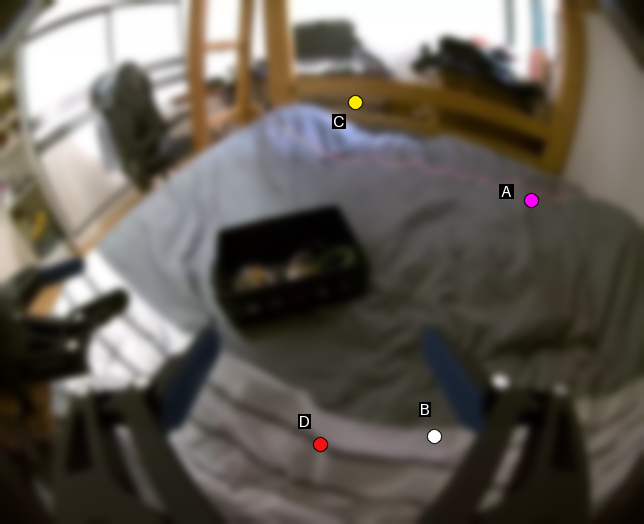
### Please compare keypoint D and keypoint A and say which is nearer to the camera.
keypoint D

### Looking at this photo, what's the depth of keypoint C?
approximately 173.1 cm

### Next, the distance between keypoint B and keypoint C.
approximately 214.2 cm

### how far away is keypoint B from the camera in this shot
approximately 18.9 cm

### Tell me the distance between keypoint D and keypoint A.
approximately 59.8 cm

